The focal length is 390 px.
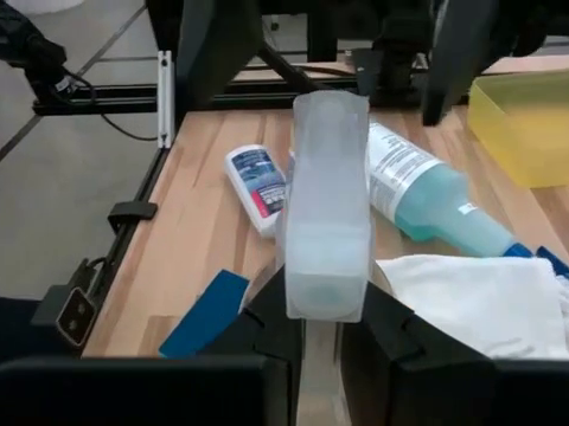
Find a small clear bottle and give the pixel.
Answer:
[325,202]

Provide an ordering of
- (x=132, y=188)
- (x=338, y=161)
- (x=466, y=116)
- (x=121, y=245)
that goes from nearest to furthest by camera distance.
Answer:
1. (x=338, y=161)
2. (x=121, y=245)
3. (x=466, y=116)
4. (x=132, y=188)

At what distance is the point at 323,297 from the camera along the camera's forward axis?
0.229ft

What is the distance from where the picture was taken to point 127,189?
5.898 ft

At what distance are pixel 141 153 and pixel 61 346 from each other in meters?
1.807

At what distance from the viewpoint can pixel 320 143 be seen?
0.084 m

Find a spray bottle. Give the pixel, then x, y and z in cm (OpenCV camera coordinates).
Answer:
(422,194), at (14.2, -1.9, 39.8)

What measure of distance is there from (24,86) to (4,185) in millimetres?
1168

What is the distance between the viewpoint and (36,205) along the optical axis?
5.757 feet

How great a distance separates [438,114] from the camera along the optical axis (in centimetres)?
9.1

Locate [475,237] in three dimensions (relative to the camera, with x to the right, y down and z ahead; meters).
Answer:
(0.185, 0.024, 0.373)

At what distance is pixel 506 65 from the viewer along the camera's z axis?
73.4 cm

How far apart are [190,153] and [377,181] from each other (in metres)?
0.300

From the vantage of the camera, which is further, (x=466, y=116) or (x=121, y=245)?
(x=466, y=116)

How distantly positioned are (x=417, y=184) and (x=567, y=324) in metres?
0.176

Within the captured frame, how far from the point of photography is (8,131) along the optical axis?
2.236 meters

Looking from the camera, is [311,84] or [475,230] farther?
[311,84]

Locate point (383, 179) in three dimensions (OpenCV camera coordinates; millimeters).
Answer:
(108, -37, 422)

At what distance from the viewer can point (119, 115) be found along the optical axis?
68.9cm
